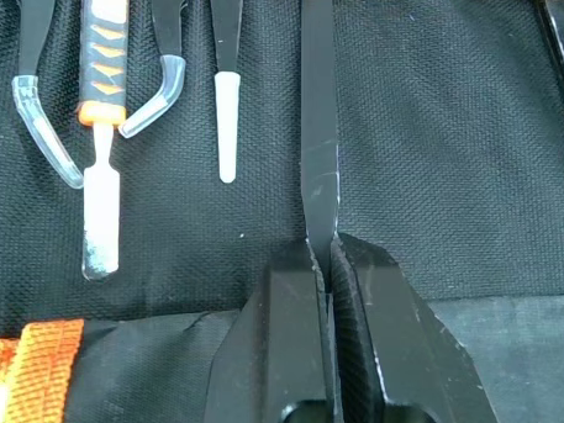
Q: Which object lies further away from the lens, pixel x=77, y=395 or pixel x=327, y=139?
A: I think pixel x=327, y=139.
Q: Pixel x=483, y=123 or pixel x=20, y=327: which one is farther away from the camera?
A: Looks like pixel x=483, y=123.
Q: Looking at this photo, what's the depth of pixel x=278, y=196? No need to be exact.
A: 110 mm or so.
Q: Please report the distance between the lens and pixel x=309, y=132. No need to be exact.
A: Depth: 114 mm.
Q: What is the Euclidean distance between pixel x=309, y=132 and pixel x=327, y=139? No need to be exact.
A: approx 5 mm
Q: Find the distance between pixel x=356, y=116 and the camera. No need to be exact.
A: I'd estimate 119 mm.
